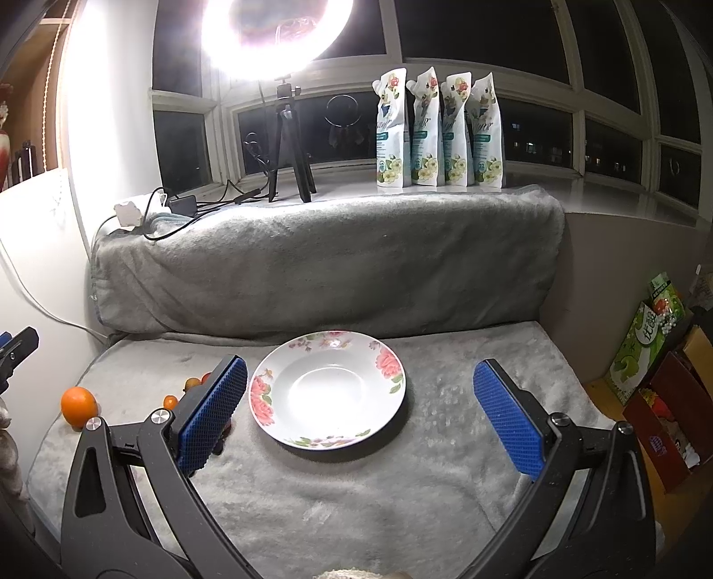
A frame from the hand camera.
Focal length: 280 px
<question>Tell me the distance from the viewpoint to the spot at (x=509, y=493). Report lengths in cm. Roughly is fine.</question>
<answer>16cm</answer>
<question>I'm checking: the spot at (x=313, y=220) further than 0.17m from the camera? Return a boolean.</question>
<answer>true</answer>
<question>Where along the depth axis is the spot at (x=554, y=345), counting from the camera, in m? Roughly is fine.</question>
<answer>0.32m</answer>
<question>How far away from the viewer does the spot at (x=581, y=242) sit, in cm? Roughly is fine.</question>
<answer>32cm</answer>
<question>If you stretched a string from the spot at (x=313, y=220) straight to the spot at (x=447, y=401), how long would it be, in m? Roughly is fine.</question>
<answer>0.27m</answer>
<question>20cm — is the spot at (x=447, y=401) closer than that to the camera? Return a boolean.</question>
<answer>false</answer>
